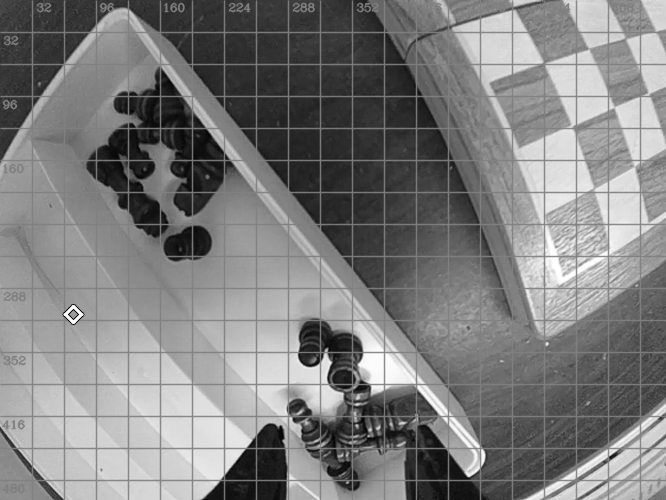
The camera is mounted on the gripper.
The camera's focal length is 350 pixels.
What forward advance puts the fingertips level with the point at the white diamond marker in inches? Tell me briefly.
Around 3.0 inches forward.
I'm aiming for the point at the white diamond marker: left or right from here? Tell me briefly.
Left, no doubt.
